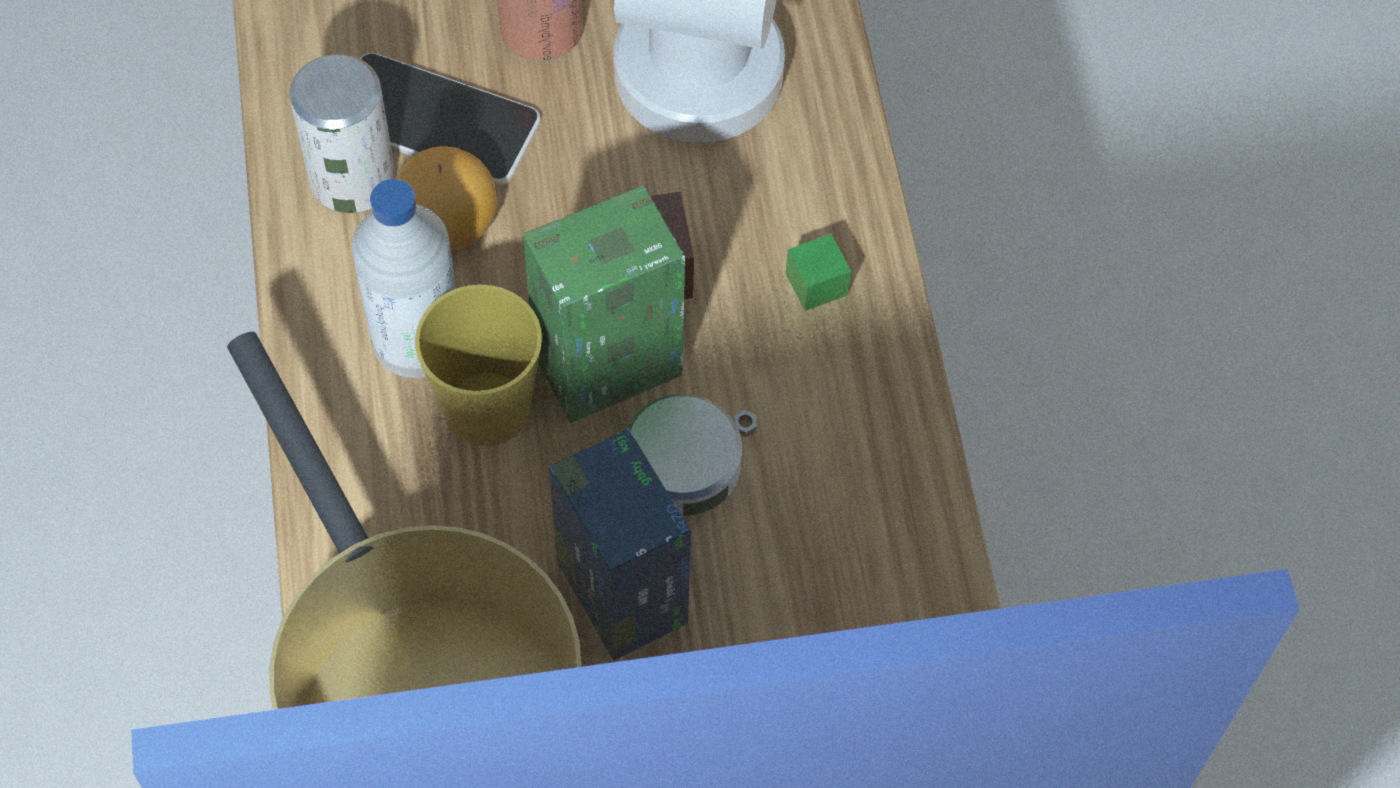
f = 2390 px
The photo places the bottle at x=400, y=272 at a depth of 1.64 meters.
The photo places the can at x=690, y=449 at a depth of 1.70 meters.
Seen from the camera, the phone at x=453, y=117 lies at a depth of 1.86 meters.
In the real scene, the phone at x=453, y=117 and the bottle at x=400, y=272 are separated by 0.26 meters, point to point.
